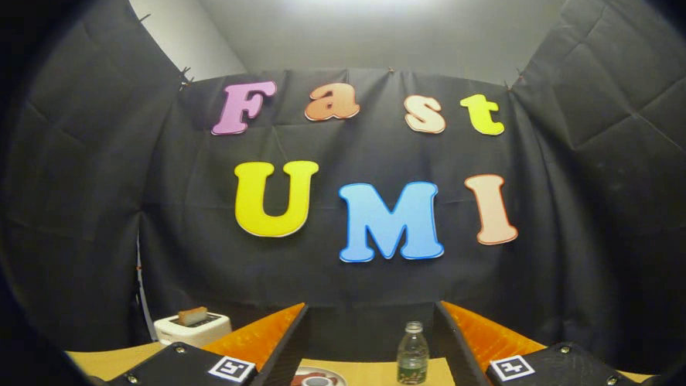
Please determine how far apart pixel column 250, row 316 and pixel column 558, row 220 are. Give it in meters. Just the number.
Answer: 1.185
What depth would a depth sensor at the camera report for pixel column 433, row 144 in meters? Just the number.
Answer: 0.945
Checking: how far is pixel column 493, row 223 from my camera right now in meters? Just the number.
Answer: 0.780
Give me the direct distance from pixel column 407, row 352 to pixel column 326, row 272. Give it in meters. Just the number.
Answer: 0.471
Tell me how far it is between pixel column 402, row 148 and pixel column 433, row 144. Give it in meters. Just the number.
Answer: 0.130
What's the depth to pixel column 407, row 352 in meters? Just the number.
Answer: 0.338
